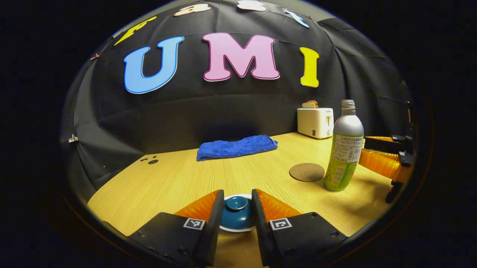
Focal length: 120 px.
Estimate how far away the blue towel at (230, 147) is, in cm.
48.7
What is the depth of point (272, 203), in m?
0.104
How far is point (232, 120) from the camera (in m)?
0.551
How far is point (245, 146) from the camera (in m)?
0.498
